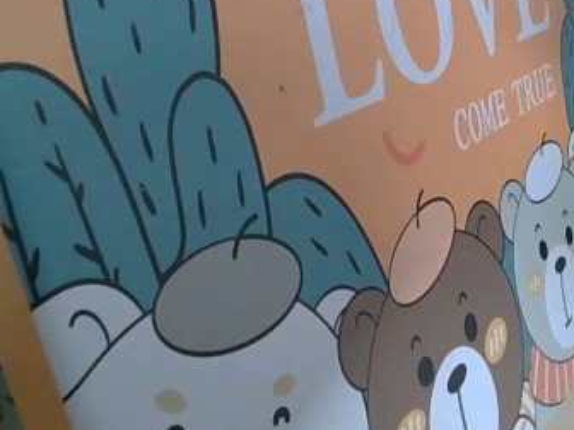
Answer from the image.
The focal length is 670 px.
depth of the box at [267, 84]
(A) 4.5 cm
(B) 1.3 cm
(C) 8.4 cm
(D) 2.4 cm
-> C
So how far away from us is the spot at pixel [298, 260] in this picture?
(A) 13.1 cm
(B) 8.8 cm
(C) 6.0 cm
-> B
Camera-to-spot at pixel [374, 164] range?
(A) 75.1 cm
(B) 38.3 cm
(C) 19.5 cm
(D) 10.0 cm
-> D
